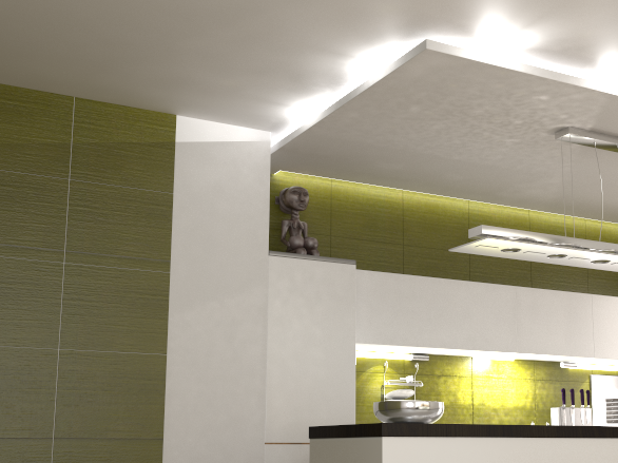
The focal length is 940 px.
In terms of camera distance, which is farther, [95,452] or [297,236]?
[297,236]

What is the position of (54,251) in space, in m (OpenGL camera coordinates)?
(-1.21, -0.10, -4.56)

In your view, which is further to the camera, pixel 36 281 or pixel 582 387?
pixel 582 387

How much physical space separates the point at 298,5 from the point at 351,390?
2243 mm

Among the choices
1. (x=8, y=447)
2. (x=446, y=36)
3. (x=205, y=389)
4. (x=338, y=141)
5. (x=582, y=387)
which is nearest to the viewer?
(x=446, y=36)

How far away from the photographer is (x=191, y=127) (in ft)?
16.4

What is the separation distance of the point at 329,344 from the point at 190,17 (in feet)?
6.62

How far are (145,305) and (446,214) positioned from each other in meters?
2.34

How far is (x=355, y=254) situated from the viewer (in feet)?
19.1

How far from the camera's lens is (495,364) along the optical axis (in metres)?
6.13

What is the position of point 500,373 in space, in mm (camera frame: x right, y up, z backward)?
(1275, -948, -6129)

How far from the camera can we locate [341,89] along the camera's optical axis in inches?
180

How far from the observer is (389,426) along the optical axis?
3630 mm

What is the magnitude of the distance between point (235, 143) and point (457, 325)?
1.75 m

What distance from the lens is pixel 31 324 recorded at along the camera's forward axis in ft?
14.6

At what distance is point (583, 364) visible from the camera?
21.1 ft

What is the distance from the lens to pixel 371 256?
19.3 feet

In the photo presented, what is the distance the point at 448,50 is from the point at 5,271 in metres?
2.26

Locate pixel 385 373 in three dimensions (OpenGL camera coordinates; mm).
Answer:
(474, -883, -5753)

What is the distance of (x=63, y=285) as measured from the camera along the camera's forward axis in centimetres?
455

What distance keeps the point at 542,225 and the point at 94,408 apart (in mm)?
3487

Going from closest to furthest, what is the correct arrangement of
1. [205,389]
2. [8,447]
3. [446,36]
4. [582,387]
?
[446,36] < [8,447] < [205,389] < [582,387]

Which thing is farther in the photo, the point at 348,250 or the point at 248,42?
the point at 348,250
